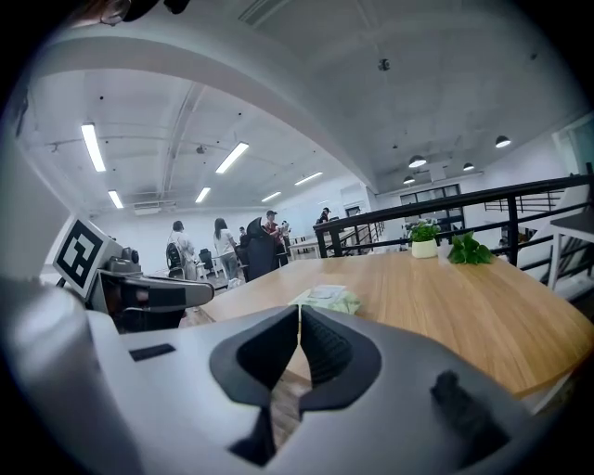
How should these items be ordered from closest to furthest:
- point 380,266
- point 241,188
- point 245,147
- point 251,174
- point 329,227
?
point 380,266
point 329,227
point 245,147
point 251,174
point 241,188

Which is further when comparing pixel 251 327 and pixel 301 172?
pixel 301 172

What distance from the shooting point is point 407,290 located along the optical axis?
1.130 ft

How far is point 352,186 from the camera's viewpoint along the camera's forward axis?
5.053 m

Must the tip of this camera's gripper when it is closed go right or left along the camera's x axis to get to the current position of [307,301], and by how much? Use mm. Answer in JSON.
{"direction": "right", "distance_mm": 27}

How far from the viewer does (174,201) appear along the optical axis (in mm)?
3939

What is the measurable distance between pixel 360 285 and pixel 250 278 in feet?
3.803

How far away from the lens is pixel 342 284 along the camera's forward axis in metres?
0.520

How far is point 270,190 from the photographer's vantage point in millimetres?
6020

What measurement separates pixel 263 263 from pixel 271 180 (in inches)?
211.98

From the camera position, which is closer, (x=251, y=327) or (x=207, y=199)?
(x=251, y=327)

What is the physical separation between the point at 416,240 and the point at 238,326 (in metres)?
0.758

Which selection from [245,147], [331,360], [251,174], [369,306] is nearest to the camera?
[331,360]

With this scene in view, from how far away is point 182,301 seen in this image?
118 mm

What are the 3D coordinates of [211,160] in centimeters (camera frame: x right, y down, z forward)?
(-258.6, -228.9, 341.0)

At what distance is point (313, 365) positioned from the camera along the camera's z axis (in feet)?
0.260

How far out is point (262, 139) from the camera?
10.689 feet

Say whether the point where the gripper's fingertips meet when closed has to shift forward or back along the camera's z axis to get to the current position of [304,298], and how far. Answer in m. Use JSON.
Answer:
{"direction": "forward", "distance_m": 0.232}

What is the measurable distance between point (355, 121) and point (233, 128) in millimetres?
2880

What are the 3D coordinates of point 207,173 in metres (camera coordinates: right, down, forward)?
(-3.048, -2.158, 3.927)

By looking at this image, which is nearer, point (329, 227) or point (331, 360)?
point (331, 360)

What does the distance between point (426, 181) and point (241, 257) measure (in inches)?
270.84

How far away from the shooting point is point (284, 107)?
1034mm

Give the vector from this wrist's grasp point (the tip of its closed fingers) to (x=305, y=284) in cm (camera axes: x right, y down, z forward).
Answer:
(3.5, 15.4, 50.5)

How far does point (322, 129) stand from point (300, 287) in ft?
6.036

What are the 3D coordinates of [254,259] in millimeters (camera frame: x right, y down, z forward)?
(-432, 205, 1315)

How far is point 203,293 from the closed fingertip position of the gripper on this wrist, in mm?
110
